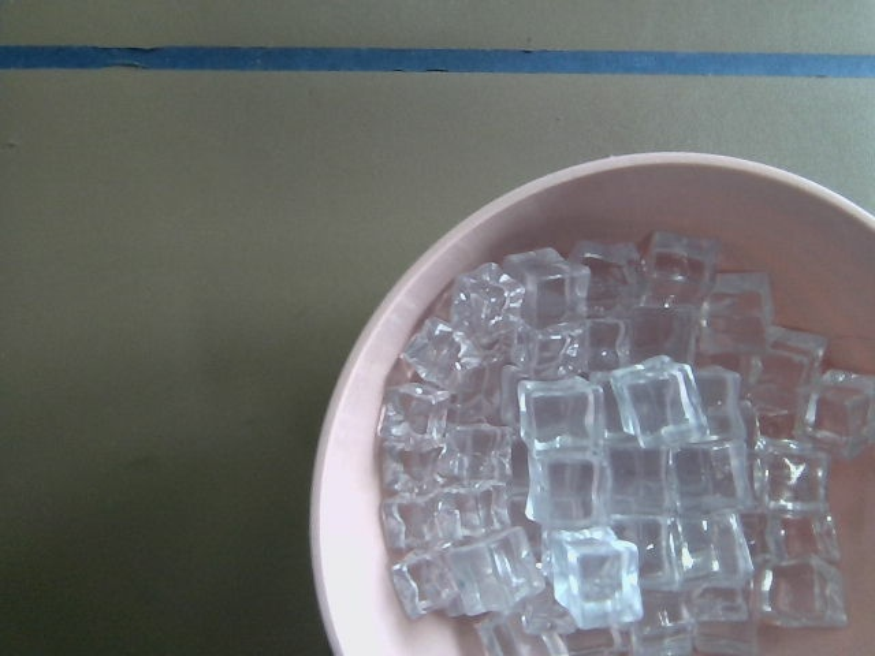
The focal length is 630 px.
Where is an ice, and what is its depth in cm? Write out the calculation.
Location: (554, 280)
Opposite edges: (541, 249), (557, 323)
Apparent span = sqrt((557 - 541)^2 + (323 - 249)^2) = 76 px
Physical span ≈ 2.7 cm
Distance from the camera = focal length * physical span / apparent span = 630 * 2.7 / 76 = 22.4 cm
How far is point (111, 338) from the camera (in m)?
0.269
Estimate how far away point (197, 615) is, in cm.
26.8
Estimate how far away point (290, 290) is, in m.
0.272
